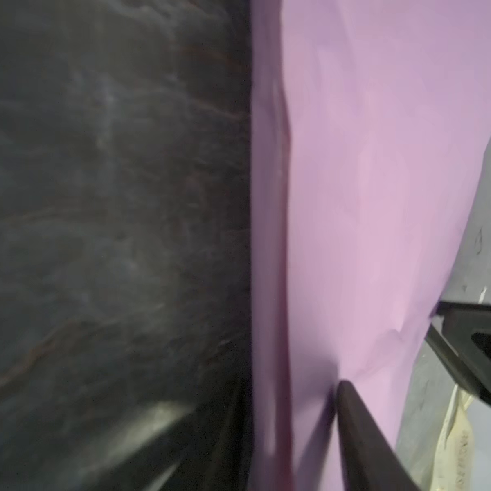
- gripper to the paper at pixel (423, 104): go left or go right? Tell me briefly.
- Going by the photo, right.
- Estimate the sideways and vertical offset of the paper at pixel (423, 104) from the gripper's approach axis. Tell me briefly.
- Go 5.2 cm to the right and 8.4 cm up.
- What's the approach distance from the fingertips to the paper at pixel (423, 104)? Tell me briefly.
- 4.8 cm.
